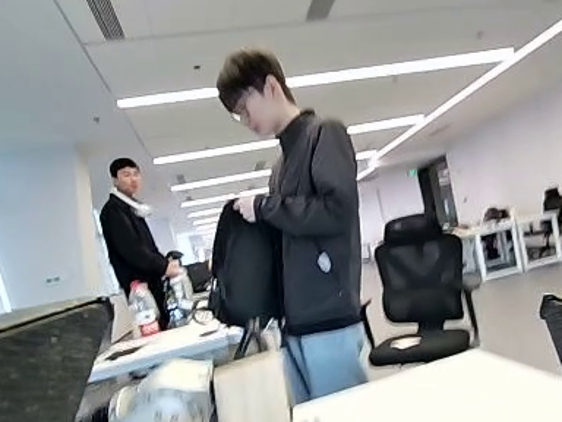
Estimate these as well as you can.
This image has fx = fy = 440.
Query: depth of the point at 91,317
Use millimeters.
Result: 88 millimeters
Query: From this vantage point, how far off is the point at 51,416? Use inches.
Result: 2.9 inches
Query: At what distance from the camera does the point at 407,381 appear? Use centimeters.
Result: 83.2 centimeters
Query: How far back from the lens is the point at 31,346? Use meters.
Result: 0.070 meters
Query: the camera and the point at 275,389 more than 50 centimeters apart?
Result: no
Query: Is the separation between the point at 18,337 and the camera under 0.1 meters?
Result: yes
